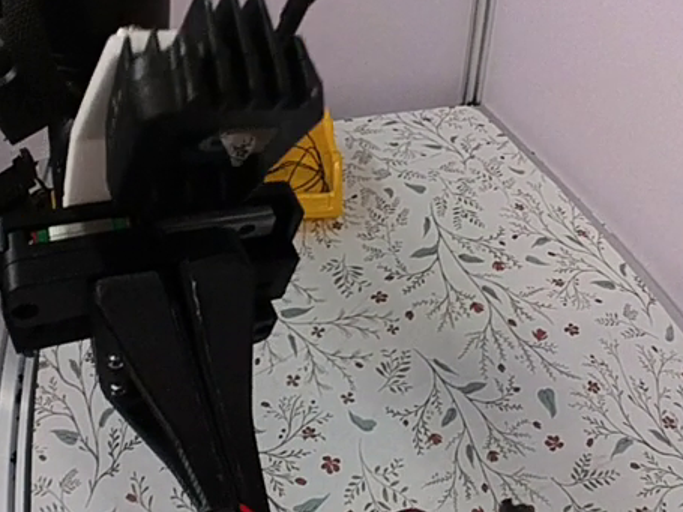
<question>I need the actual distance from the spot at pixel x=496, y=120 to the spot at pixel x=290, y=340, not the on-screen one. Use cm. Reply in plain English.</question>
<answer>Just about 56.9 cm.</answer>
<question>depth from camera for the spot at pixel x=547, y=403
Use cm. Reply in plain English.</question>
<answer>Its depth is about 44.3 cm.</answer>
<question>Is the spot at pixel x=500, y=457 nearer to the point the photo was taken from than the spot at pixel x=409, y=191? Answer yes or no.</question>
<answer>yes</answer>
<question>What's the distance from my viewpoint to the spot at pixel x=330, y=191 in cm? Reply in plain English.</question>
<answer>Around 60.8 cm.</answer>
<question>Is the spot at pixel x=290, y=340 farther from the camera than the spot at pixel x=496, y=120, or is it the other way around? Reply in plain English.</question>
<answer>That would be the spot at pixel x=496, y=120.</answer>
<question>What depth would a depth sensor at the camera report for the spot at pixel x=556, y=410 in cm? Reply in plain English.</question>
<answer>It's 43.7 cm away.</answer>
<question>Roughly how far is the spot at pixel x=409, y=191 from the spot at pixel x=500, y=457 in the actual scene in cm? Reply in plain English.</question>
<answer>About 38.8 cm apart.</answer>
